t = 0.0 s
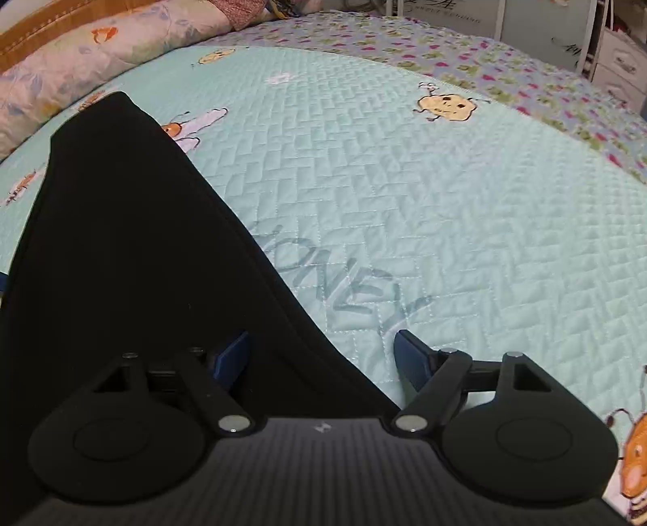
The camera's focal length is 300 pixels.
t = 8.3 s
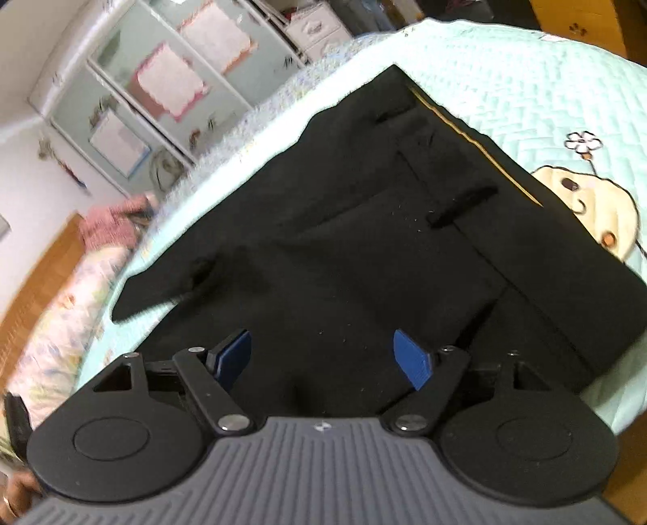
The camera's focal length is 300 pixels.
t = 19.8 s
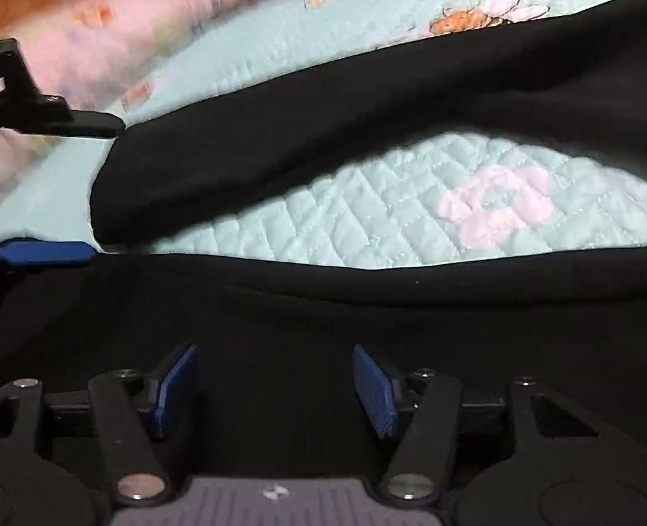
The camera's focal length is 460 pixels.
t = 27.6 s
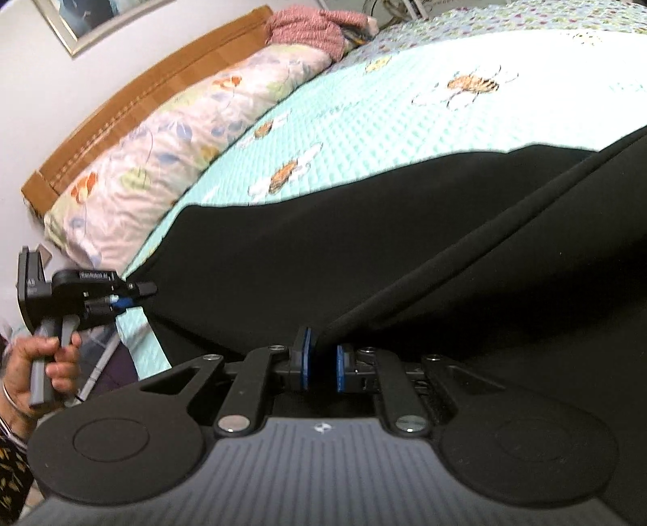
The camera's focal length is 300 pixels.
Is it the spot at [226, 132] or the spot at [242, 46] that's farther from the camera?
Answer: the spot at [242, 46]
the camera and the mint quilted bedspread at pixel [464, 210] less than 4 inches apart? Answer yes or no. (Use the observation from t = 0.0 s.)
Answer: no
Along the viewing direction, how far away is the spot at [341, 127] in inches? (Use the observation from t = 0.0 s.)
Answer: about 11.0 inches
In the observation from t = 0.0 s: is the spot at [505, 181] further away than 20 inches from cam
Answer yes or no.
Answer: no
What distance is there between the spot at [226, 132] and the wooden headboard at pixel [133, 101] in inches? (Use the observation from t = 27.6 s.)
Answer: about 26.6 inches
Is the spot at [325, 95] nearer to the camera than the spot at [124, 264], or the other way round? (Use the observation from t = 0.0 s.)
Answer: the spot at [124, 264]
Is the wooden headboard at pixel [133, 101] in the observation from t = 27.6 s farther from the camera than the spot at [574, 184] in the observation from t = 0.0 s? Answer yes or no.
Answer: yes
